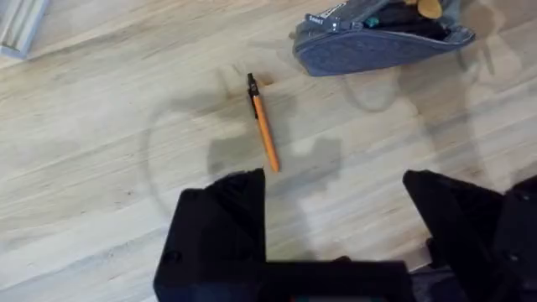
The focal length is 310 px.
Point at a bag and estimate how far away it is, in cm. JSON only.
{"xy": [382, 41], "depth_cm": 36.8}
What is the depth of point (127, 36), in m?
0.413
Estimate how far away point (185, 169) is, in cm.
43.8
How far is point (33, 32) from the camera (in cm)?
39.3
